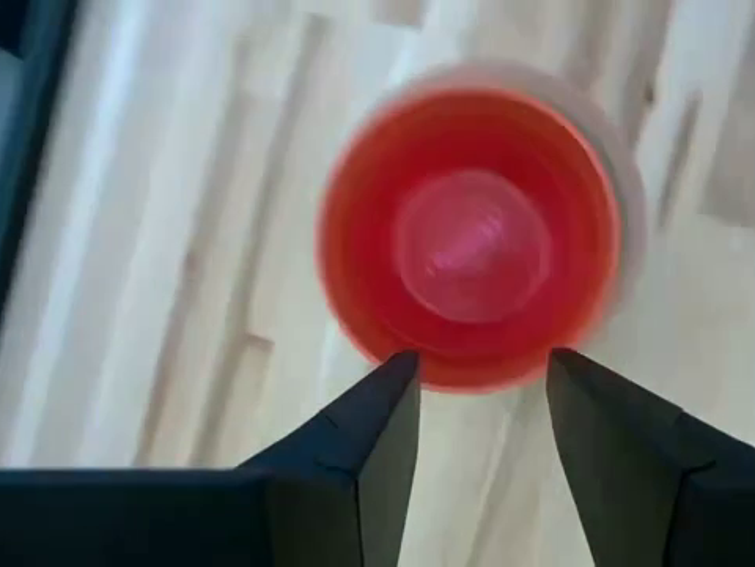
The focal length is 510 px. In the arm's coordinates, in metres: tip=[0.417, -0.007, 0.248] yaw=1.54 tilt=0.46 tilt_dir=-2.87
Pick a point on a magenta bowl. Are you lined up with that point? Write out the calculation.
Magenta bowl: at (471, 251)
Spot straight below the gripper: (496, 351)
Gap right in the picture ≈ -0.016 m
Gap up in the picture ≈ 0.059 m
Picture right, in the arm's axes = (cos(yaw), sin(yaw)) = (cos(1.54), sin(1.54)) = (0.031, 1.000)
Picture up, in the arm's axes = (-sin(yaw), cos(yaw)) = (-1.000, 0.031)
Move = gap right · picture right + gap up · picture up = -0.016 · (0.031, 1.000) + 0.059 · (-1.000, 0.031) = (-0.059, -0.014) m
Target = tip + move = (0.417, -0.007) + (-0.059, -0.014) = (0.358, -0.021) m
Length of the move = √((-0.059)² + (-0.014)²) = 0.061 m
Lined up (within 0.02 m)? 0.061 ≥ 0.02, so no
